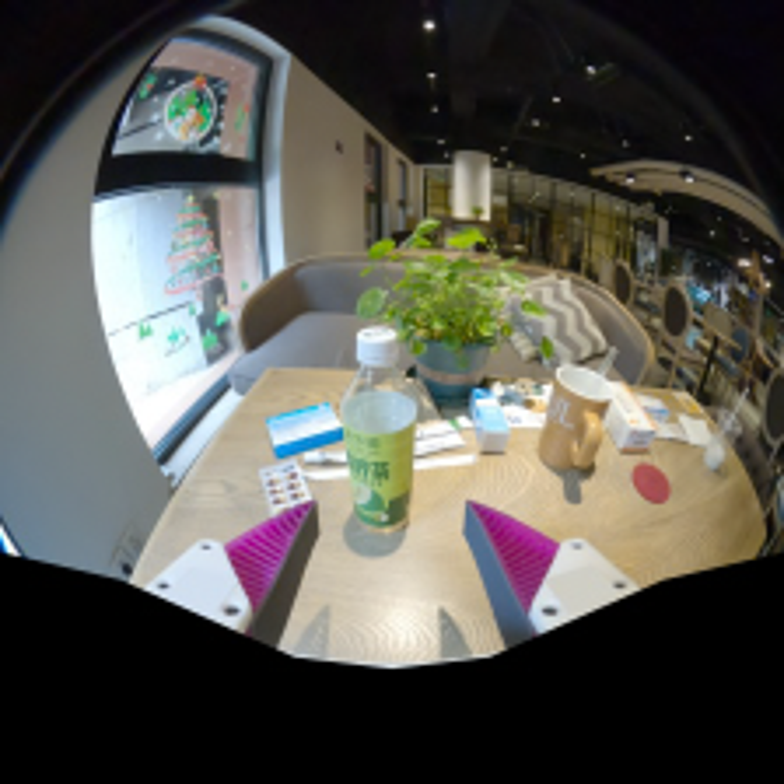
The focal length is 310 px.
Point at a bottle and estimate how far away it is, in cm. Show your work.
Position in the image: (379, 411)
Edge pixels: (344, 428), (414, 428)
Apparent size = 414 - 344 = 70 px
Physical size ≈ 5.6 cm
Depth = focal length * physical size / apparent size = 310 * 5.6 / 70 = 24.8 cm
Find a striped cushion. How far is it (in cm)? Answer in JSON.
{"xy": [572, 330], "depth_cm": 114.6}
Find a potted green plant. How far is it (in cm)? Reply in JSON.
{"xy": [449, 313], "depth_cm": 42.7}
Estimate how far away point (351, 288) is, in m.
1.444
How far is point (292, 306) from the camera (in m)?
1.444
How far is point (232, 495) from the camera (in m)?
0.343
